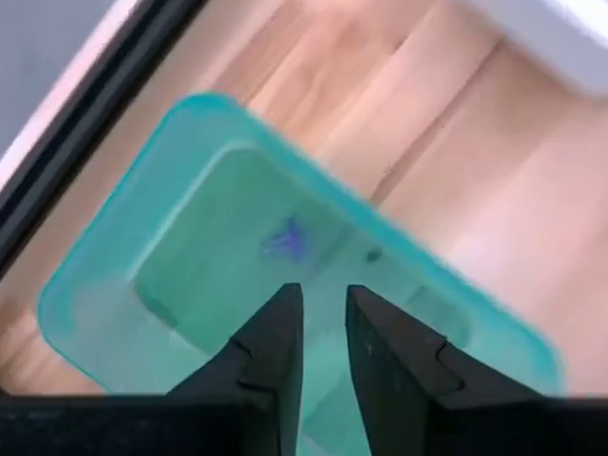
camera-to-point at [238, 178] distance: 23.7 centimeters.
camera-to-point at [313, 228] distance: 23.6 centimeters.
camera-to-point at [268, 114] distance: 23.5 centimeters.
